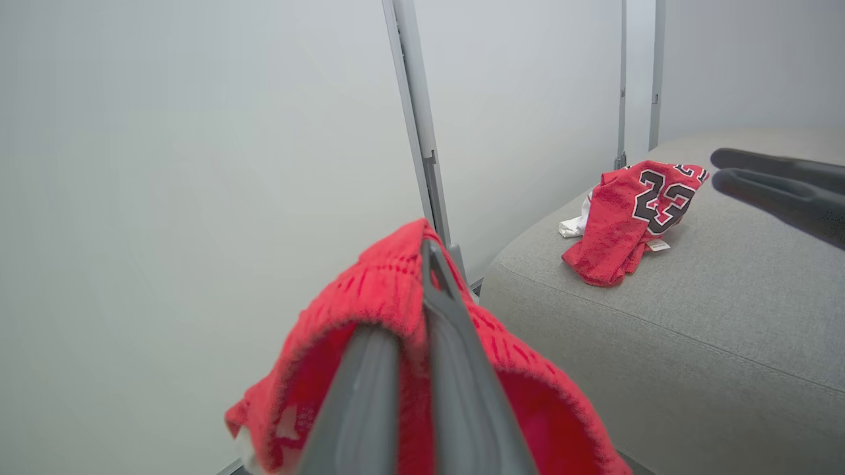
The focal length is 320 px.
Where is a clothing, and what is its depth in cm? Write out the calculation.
Pixel: (643, 193)
Endpoints: (575, 270), (671, 164)
Apparent size = √((671 − 575)² + (270 − 164)²) = 143 px
Actual size ≈ 19.7 cm
Distance from the camera = focal length × actual size / apparent size = 320 × 19.7 / 143 = 44.1 cm
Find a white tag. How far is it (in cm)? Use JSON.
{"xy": [655, 245], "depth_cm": 44.5}
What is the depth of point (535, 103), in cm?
98.0
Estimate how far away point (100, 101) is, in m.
0.40
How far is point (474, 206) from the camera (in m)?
0.91
